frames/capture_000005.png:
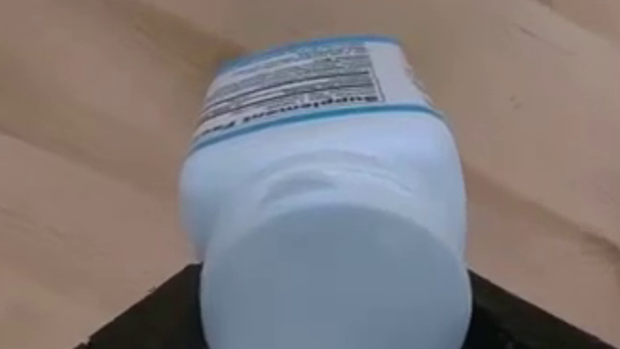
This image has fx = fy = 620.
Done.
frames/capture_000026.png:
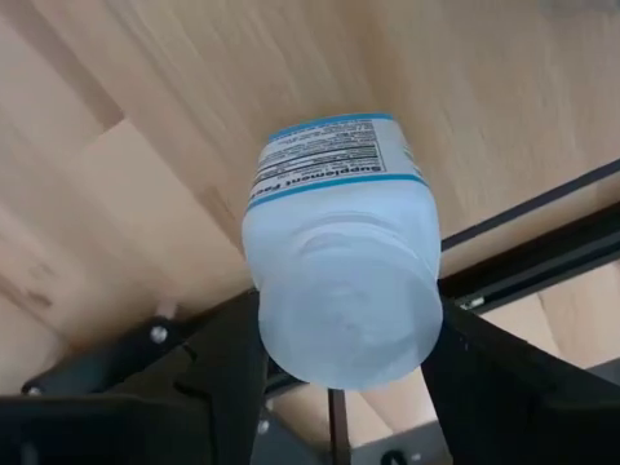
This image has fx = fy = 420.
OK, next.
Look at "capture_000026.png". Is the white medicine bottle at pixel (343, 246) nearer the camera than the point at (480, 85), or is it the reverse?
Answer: the white medicine bottle at pixel (343, 246)
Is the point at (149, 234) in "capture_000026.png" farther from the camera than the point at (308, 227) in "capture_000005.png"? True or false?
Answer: true
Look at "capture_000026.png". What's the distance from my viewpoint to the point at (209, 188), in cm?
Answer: about 22.2 centimeters
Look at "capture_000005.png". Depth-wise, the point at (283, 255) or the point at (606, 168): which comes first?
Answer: the point at (283, 255)
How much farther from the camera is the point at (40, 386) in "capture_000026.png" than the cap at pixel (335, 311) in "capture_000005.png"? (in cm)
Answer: 18.1 centimeters
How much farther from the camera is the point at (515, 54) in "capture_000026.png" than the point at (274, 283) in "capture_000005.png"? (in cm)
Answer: 6.4 centimeters
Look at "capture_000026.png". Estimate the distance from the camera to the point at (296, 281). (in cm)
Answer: about 8.5 centimeters
